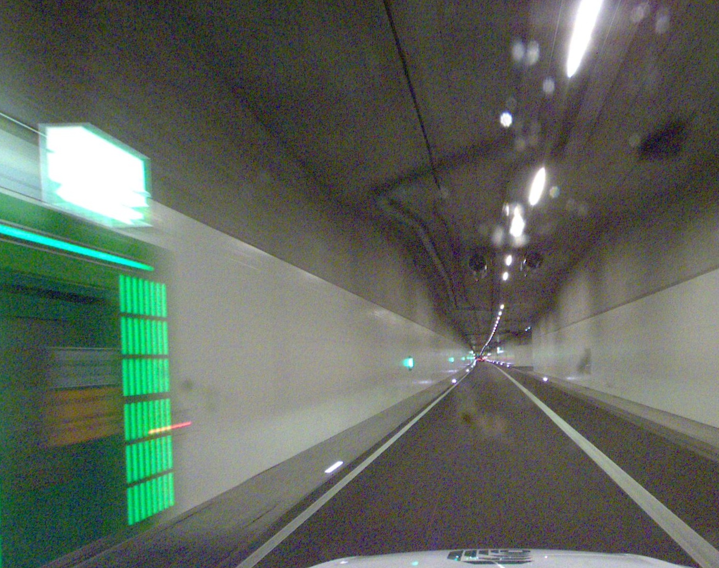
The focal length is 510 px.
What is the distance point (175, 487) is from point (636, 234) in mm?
13051

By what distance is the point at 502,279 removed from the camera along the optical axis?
93.7 ft

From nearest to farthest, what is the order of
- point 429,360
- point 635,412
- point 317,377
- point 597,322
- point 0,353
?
point 0,353 → point 317,377 → point 635,412 → point 597,322 → point 429,360

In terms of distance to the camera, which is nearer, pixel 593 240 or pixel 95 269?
pixel 95 269

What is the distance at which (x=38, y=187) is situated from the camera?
4358 mm

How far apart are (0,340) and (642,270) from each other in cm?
1353

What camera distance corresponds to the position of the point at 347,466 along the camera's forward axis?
7185 mm

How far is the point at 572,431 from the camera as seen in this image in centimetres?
899

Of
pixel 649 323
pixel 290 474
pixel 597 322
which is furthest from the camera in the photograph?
pixel 597 322

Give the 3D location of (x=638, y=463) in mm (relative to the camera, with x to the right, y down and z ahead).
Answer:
(3730, 2346, 5970)

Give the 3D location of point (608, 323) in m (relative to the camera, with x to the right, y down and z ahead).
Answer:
(8.99, 1.31, 16.93)

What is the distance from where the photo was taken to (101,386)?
15.6 ft

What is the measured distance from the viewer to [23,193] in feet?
14.1

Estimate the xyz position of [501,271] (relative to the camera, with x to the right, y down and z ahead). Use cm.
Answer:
(773, -75, 2671)

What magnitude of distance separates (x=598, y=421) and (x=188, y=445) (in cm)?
831

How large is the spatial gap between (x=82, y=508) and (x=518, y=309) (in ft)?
121

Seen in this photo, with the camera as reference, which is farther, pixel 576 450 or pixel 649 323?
pixel 649 323

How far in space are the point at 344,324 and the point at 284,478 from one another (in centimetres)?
522

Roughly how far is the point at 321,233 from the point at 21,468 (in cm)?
711

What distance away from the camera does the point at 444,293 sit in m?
31.3

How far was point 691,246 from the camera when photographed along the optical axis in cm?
953

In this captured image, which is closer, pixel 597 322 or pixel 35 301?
pixel 35 301

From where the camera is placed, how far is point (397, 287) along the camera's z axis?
18445mm
